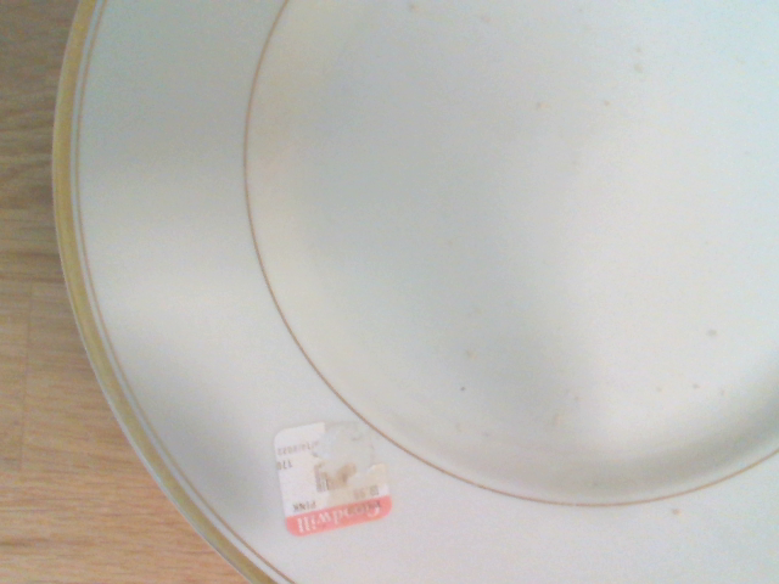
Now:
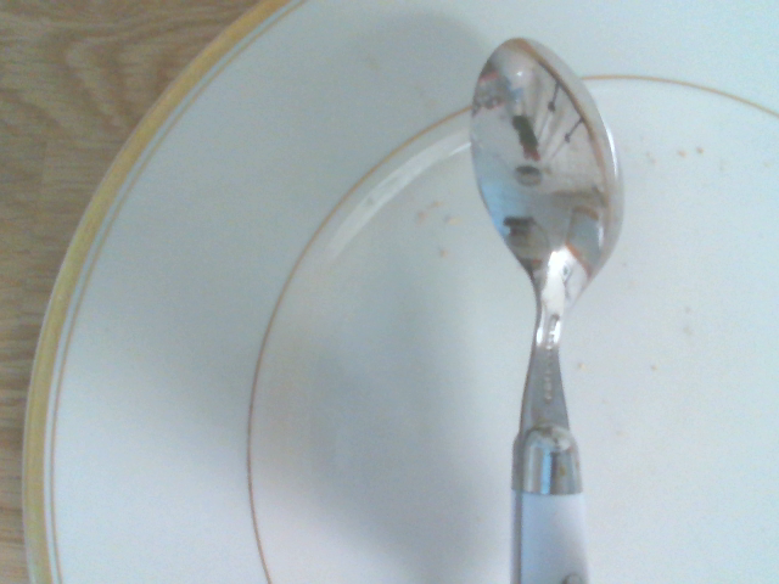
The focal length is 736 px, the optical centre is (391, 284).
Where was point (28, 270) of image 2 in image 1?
[45, 42]
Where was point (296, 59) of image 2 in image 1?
out of view
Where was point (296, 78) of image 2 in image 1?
out of view
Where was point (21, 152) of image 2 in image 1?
out of view
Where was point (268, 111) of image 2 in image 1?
out of view
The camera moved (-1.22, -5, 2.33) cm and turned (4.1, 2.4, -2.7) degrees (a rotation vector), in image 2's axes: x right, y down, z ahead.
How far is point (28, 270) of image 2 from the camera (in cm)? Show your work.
Same point in image 1: (45, 42)
Lens distortion: small
Corrected for the turn = (45, 42) rotated by (-4.1, -2.4, 2.7) degrees = (25, 78)
Disparity in y = 78 - 270 = -192 px
Pixels from centre = 78 - 284 = -206 px
Depth = (focal length * move down - pixels from centre * move ahead) / disparity = (736 * (-5) - (-206) * 2.33) / (-192) = (-3680 - (-479.98)) / (-192) = -3200.02 / (-192) = 16.7 cm
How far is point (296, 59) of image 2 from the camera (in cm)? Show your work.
Same point in image 1: out of view, so can't triangulate
Depth by eye ≈ 16.8 cm
